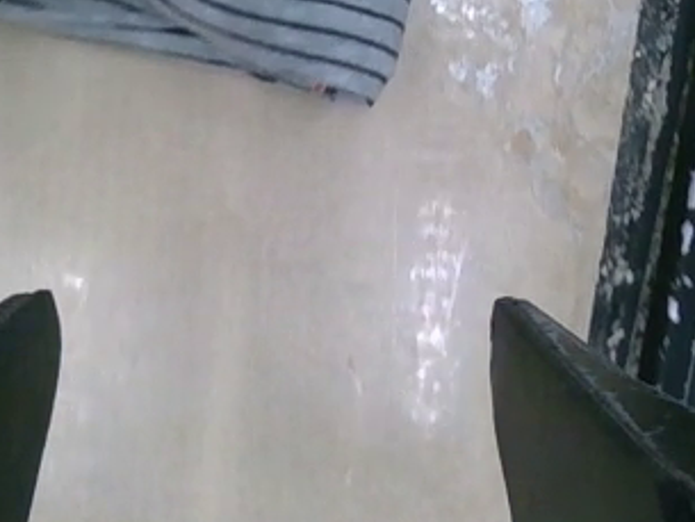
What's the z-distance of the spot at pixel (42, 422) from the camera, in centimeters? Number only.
14.2

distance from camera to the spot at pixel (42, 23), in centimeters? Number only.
22.2

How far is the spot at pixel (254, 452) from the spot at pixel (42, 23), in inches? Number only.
4.8

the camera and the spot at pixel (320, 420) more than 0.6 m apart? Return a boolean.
false

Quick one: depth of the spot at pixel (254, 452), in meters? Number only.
0.266

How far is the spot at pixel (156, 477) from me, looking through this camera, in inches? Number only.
10.3

